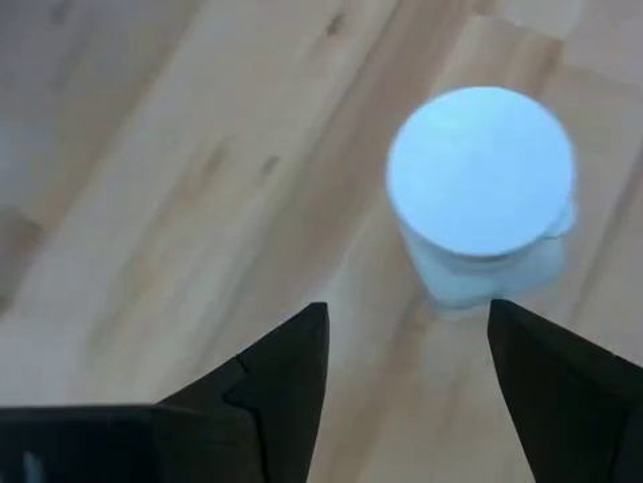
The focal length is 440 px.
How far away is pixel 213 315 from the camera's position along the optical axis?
7.34 inches

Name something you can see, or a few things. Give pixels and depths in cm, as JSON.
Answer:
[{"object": "white medicine bottle", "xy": [481, 181], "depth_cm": 8.9}]

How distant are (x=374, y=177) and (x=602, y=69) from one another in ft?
0.348

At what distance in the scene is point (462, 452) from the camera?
0.486 ft

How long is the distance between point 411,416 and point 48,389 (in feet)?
0.510

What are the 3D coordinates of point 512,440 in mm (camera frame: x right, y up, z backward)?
(67, -70, -145)

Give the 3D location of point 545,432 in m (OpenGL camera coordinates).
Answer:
(0.041, -0.035, -0.074)

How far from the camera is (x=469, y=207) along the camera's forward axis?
0.088 meters

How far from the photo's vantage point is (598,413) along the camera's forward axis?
5.9 centimetres

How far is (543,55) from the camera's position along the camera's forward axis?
17.8 centimetres

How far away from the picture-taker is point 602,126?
164 millimetres

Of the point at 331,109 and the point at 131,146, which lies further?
the point at 131,146

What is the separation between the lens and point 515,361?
0.086 metres

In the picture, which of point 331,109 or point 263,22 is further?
point 263,22

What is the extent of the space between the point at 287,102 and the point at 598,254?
14.7 centimetres

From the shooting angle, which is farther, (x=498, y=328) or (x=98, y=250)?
(x=98, y=250)

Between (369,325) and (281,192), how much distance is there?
6.9 cm

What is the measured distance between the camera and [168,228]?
20.3 centimetres
